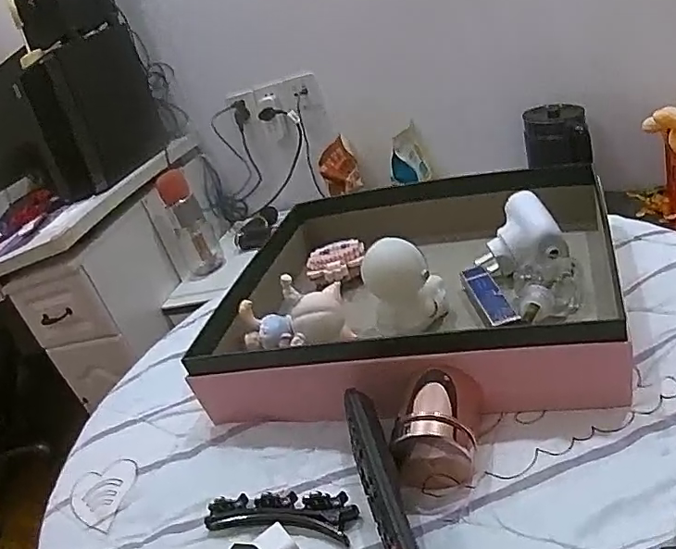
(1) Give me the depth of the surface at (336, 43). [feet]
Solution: It's about 4.2 feet away.
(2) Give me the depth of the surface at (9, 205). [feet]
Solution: It's about 5.9 feet away.
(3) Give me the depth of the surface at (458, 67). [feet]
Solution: It's about 4.0 feet away.
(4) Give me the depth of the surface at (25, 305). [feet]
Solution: It's about 4.1 feet away.
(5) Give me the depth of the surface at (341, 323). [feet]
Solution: It's about 1.4 feet away.
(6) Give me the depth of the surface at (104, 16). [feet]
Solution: It's about 4.1 feet away.
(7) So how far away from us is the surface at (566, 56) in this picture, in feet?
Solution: It's about 3.7 feet away.
